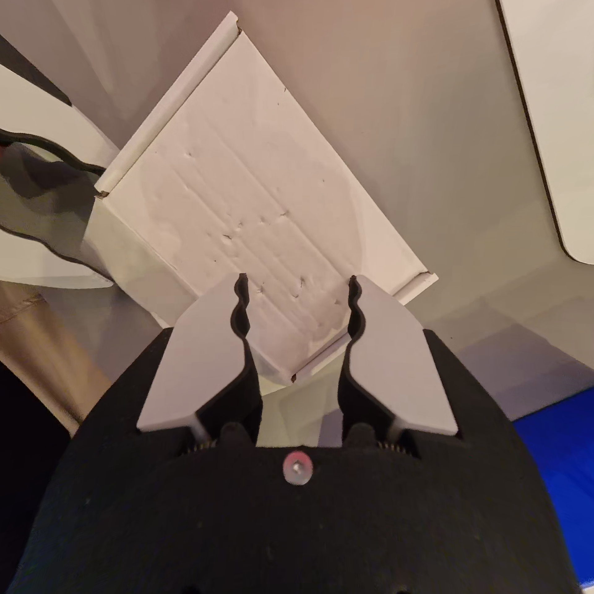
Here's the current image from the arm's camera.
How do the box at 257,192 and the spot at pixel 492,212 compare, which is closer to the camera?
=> The box at 257,192.
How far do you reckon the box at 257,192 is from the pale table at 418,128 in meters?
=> 0.122 metres.
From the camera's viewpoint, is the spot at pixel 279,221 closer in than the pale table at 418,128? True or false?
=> True.
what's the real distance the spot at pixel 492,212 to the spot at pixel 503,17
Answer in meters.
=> 0.113 metres.
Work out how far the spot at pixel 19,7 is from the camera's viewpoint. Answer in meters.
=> 0.151 metres.
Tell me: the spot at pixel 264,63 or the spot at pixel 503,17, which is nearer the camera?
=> The spot at pixel 264,63.
